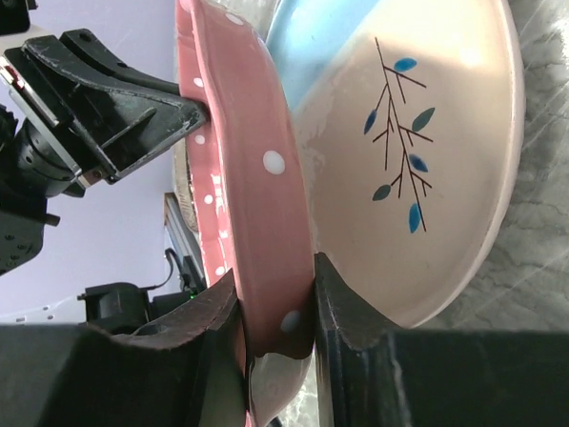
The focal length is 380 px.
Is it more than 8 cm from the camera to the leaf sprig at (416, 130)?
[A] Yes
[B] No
[A] Yes
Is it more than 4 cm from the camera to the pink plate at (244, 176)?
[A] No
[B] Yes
[B] Yes
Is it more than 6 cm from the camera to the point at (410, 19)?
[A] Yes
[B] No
[A] Yes
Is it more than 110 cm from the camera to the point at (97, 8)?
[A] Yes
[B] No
[B] No
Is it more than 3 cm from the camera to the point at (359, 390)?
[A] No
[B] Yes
[B] Yes
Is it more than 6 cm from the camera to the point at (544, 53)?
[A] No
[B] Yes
[B] Yes
